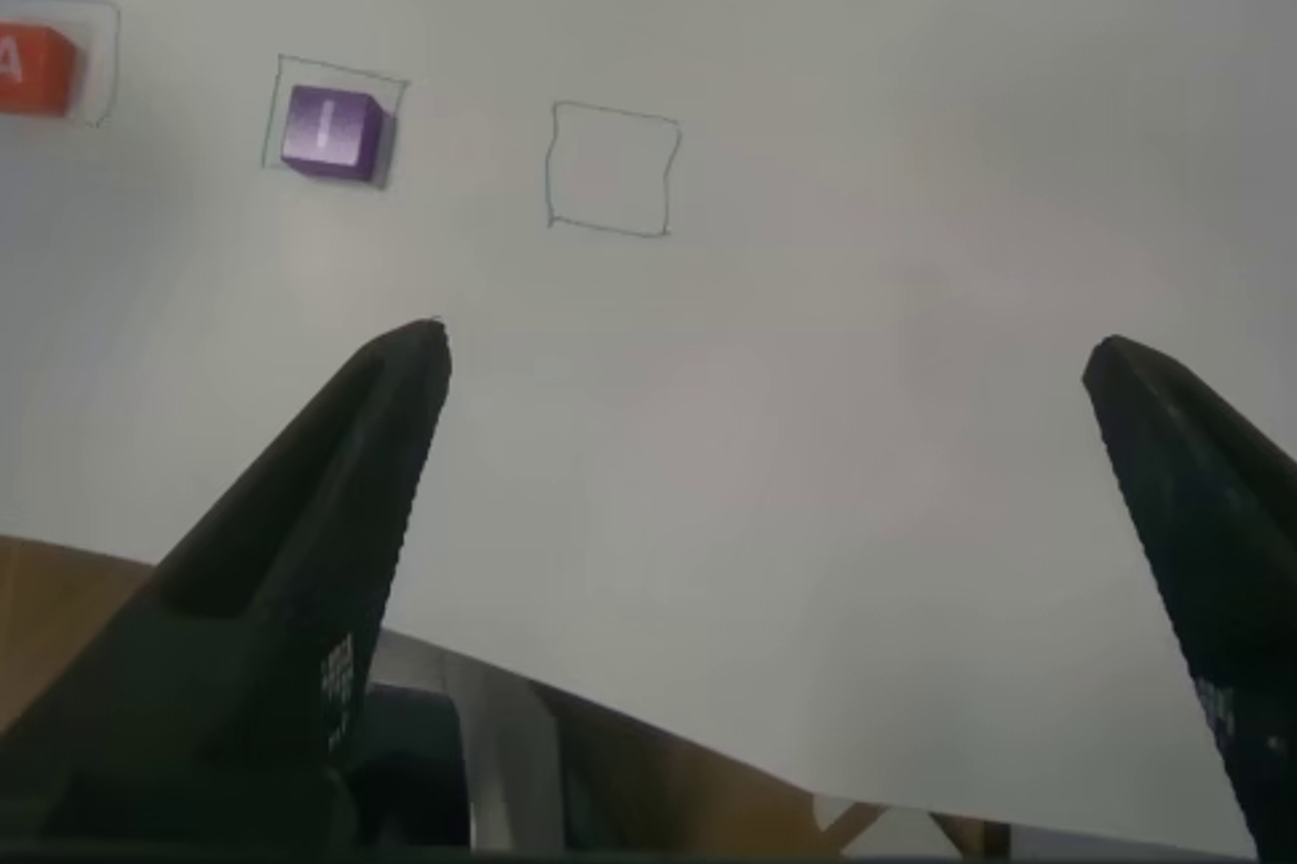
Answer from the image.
Going to the pen-drawn square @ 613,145 after the block @ 20,54, would the gripper head left or right?
Answer: right
If the gripper were directly over the pen-drawn square but should be over the block @ 20,54, which way should it shift to correct the error, right or left?
Answer: left
